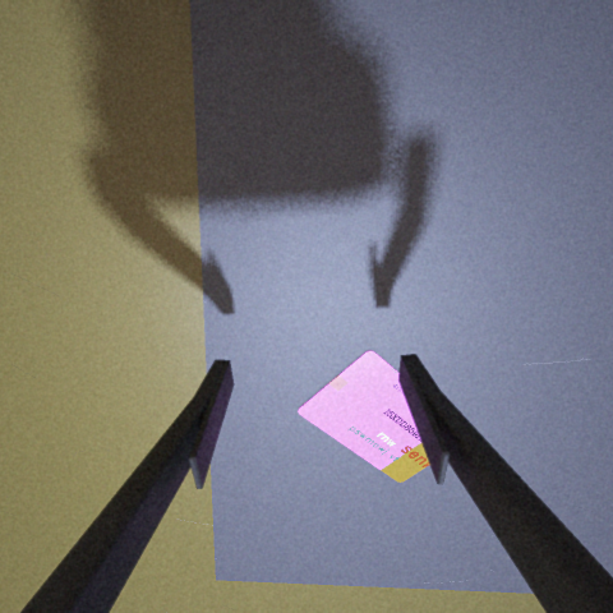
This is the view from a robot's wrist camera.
the card up/down from approach axis (gripper frame) (meters; count up as positive) ... -0.057
the point at (562, 257) up/down from approach axis (gripper frame) (meters; positive means up) ... 0.033
the point at (339, 611) up/down from approach axis (gripper frame) (meters; use signs: + is up) ... -0.270
